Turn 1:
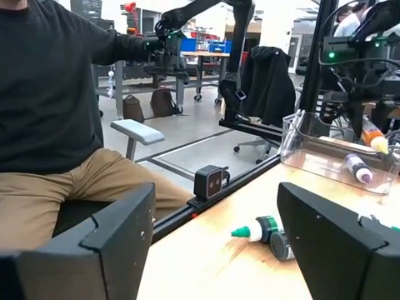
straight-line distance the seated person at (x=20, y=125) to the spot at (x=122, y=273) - 0.70m
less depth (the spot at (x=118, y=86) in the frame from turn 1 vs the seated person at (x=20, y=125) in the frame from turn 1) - the seated person at (x=20, y=125) in the frame from turn 1
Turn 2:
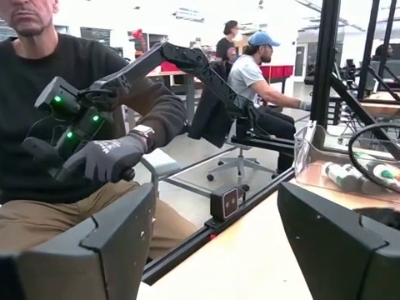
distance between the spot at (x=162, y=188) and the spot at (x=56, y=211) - 1.72m
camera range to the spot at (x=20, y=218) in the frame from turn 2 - 0.63m
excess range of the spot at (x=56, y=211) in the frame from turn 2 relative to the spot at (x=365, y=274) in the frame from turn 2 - 0.62m
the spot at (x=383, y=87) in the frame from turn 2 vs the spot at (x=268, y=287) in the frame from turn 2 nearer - the spot at (x=268, y=287) in the frame from turn 2
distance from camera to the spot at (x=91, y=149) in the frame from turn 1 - 0.80m
